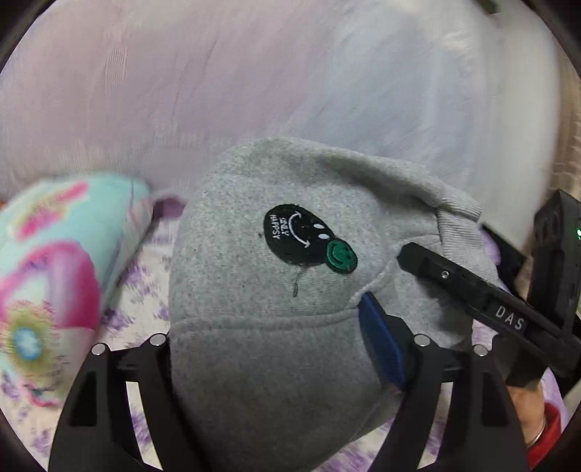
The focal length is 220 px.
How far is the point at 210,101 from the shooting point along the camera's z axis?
330mm

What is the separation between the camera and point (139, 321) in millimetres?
250

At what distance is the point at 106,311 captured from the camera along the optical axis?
0.237 meters

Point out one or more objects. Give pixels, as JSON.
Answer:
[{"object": "grey pants", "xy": [254, 291]}, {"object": "colourful pillow", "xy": [65, 254]}]

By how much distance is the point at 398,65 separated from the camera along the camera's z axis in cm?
31.7

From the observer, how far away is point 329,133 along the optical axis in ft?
1.253

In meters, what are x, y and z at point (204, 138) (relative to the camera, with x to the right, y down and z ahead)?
(-0.157, -0.188, 0.369)

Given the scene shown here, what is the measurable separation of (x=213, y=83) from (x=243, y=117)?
90mm

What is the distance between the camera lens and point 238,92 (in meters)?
0.330

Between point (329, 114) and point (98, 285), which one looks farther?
point (329, 114)

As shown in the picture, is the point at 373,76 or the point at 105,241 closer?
the point at 105,241

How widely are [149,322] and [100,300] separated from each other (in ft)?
0.263

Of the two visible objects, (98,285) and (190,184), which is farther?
(190,184)

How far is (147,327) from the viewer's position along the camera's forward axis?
0.249 meters

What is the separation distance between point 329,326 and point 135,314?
0.978 feet

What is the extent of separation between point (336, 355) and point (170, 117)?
0.438m

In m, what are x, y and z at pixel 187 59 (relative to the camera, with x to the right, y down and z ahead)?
(-0.181, -0.321, 0.273)

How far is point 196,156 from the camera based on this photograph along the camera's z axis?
1.268 ft
